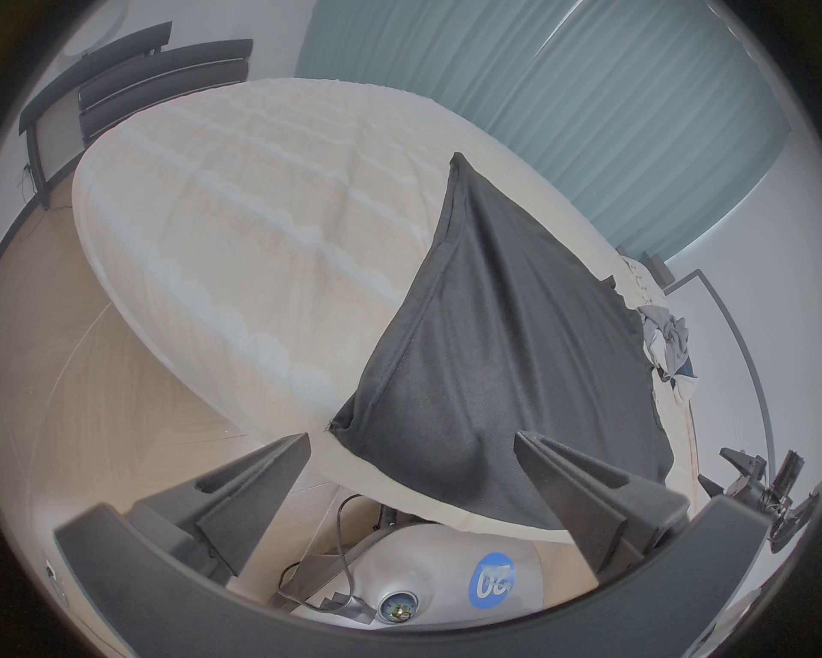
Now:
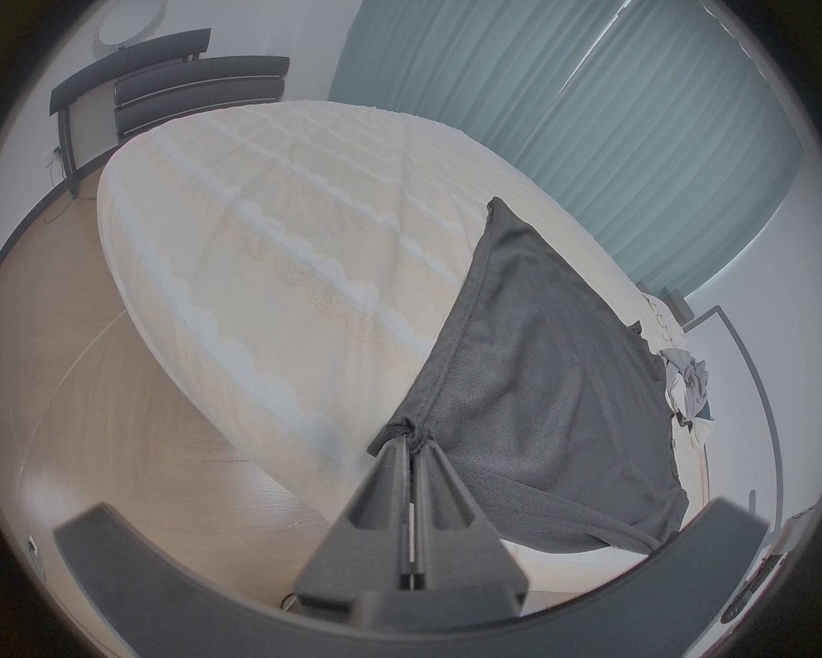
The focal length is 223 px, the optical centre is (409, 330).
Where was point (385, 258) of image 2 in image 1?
[333, 206]
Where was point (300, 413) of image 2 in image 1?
[248, 336]
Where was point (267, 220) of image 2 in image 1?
[225, 185]
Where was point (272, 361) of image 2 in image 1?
[226, 294]
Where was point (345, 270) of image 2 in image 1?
[293, 217]
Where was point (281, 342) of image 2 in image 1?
[234, 278]
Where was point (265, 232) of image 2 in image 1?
[223, 194]
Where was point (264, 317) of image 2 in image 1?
[220, 260]
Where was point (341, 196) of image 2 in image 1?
[294, 159]
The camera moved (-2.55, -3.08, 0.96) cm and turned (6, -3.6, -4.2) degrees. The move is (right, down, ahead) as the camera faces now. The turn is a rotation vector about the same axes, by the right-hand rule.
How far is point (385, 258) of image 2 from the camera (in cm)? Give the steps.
Match in image 1: (333, 206)
Lens distortion: too large to triangulate
Depth ≈ 15.9 cm
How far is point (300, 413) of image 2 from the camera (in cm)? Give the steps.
Match in image 1: (248, 336)
Lens distortion: too large to triangulate
Depth ≈ 9.4 cm
